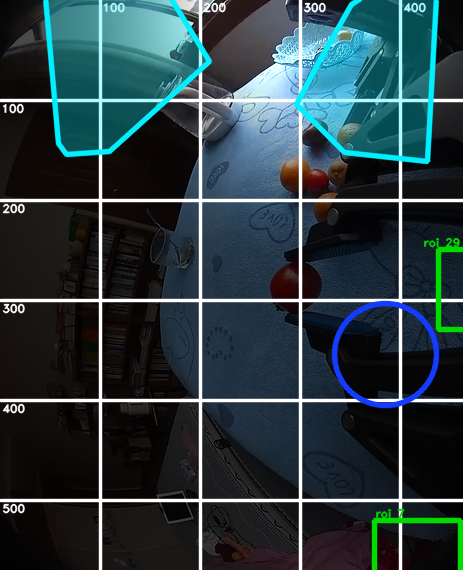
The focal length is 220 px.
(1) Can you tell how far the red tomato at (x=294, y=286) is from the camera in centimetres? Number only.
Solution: 11.2
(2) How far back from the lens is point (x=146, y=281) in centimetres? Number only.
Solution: 196.3
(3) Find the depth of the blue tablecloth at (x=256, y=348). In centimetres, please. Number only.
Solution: 25.7
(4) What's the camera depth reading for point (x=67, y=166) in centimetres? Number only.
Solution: 126.9
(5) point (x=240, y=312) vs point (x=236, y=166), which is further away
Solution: point (x=236, y=166)
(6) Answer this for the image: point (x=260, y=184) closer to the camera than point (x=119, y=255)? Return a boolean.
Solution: True
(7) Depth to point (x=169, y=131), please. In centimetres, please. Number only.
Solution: 132.0
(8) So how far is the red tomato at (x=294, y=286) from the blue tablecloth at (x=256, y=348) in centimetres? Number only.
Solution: 16.3
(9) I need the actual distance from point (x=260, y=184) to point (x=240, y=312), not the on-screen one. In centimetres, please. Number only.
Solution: 19.4
